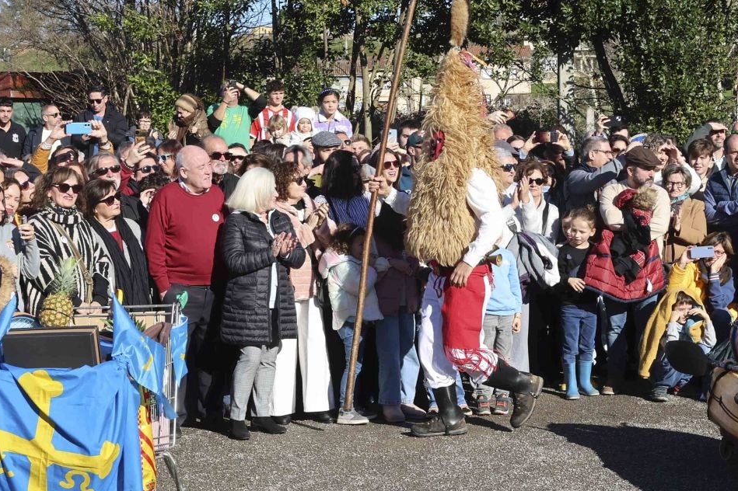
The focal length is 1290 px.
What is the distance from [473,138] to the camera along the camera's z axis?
8.52 meters

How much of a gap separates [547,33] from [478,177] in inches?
558

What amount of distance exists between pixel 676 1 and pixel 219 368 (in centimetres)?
1329

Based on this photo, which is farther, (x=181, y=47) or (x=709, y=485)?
(x=181, y=47)

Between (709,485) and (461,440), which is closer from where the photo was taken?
(709,485)

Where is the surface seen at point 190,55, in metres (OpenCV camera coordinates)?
(-3.29, -3.53, 24.13)

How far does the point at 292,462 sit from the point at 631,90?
1405cm

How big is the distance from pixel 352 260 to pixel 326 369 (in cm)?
81

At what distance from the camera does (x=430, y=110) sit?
8.68m

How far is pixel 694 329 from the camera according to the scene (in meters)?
10.00

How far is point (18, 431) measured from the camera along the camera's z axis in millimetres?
5872

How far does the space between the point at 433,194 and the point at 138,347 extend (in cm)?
299

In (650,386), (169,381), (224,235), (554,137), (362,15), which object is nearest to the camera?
(169,381)

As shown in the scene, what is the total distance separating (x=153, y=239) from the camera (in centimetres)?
903

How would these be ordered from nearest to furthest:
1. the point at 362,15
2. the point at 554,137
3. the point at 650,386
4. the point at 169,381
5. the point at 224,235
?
the point at 169,381
the point at 224,235
the point at 650,386
the point at 554,137
the point at 362,15

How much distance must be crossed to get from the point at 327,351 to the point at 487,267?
1.61 metres

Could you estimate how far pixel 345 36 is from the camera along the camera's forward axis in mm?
23108

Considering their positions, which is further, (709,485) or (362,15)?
(362,15)

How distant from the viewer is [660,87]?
20.3 metres

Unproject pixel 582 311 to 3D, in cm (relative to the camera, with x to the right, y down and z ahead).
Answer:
(168, 52, 1003)

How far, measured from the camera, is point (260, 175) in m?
8.66

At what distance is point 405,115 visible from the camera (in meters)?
24.3

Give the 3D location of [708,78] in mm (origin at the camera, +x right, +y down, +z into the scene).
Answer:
(5481, -2696, 20408)
